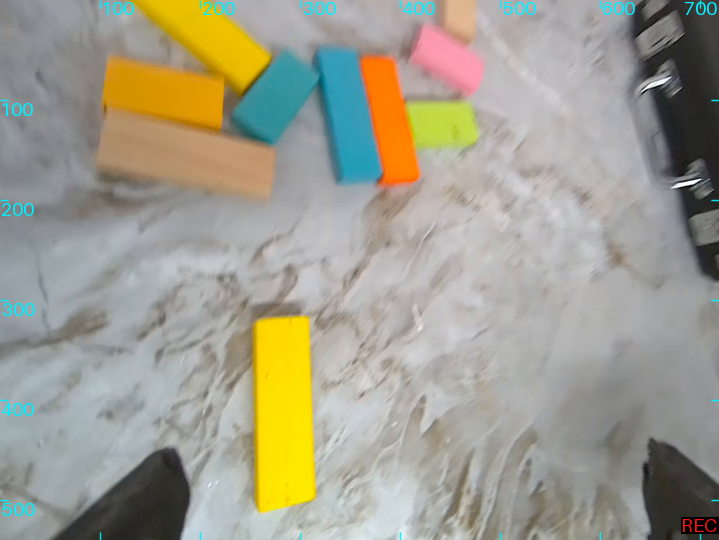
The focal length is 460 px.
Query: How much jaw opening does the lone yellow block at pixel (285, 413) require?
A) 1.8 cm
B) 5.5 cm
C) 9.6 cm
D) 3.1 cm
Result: D) 3.1 cm
